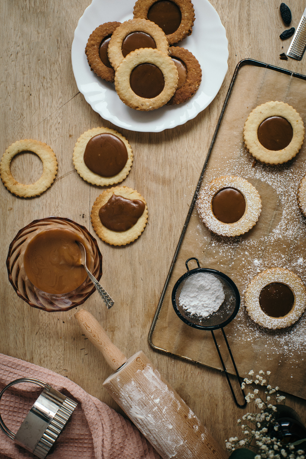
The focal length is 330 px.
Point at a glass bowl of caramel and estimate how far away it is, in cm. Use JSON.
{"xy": [53, 264], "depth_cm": 33.6}
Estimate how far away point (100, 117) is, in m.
0.41
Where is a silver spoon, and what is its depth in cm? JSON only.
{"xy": [94, 280], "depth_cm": 34.5}
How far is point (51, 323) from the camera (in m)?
0.41
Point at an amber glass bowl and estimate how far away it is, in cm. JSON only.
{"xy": [34, 291], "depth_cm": 35.1}
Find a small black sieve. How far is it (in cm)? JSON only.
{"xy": [213, 317], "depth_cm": 38.4}
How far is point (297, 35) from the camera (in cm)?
40.0
